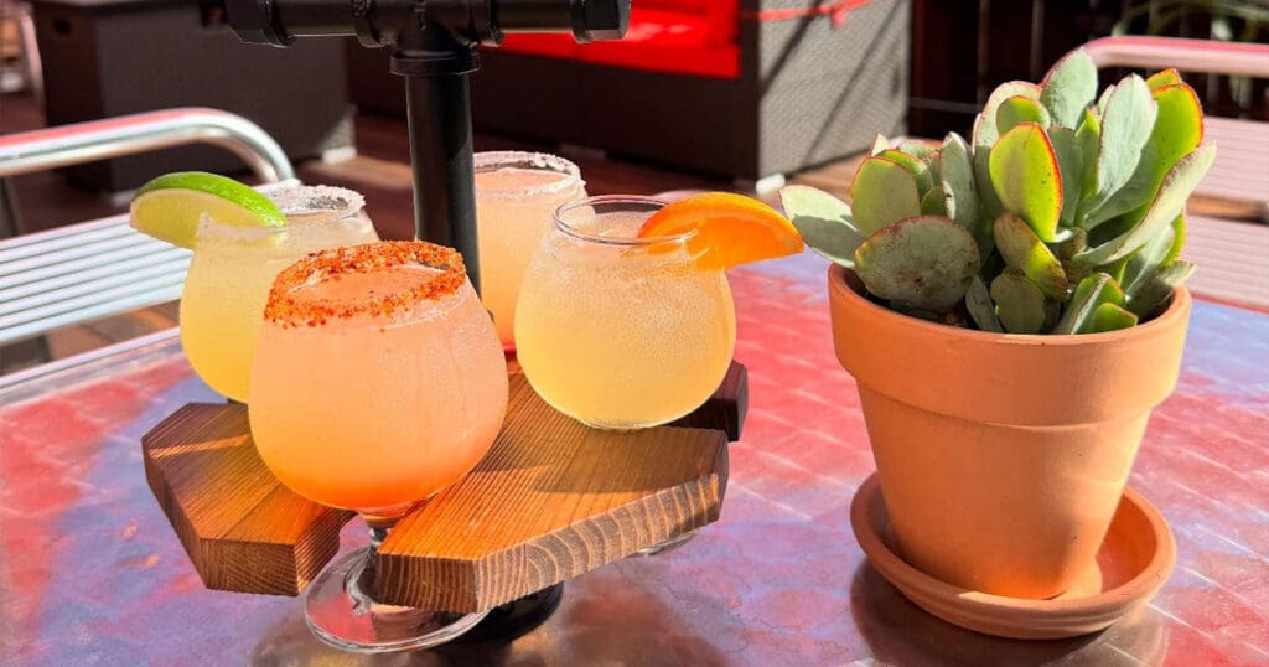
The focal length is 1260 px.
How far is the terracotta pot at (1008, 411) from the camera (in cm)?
57.1
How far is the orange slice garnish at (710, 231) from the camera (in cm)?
61.2
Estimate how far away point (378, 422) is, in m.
0.528
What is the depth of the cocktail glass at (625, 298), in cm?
61.1
